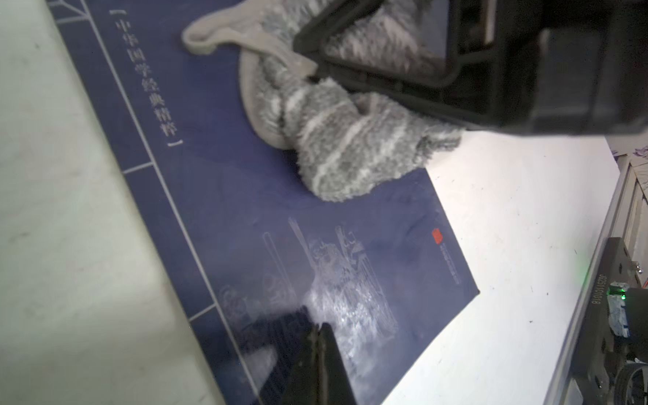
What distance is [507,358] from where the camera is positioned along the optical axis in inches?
6.75

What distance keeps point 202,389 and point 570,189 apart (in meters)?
0.358

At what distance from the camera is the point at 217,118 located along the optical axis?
0.097m

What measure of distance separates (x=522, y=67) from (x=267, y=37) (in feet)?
0.296

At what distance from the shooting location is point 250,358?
0.094 meters

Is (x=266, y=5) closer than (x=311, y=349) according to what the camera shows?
No

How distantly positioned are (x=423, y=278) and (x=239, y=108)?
12.6 cm

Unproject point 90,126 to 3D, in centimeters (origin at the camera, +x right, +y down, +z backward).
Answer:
(-7.9, -2.4, -8.0)

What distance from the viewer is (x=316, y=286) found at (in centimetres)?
10.9

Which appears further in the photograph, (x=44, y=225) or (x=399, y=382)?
(x=399, y=382)

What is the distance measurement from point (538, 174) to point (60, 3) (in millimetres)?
330

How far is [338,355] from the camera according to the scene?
0.253ft

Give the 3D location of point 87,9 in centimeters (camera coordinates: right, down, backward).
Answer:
(-8.3, -6.3, -8.3)

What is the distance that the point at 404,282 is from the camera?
0.437ft

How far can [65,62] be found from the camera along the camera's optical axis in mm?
79

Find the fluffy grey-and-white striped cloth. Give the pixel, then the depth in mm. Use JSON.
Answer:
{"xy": [344, 143], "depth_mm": 93}

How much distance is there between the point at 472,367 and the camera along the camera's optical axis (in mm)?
154

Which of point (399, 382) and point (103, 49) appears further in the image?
point (399, 382)

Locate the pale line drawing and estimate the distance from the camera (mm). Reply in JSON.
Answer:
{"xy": [332, 278], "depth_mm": 113}
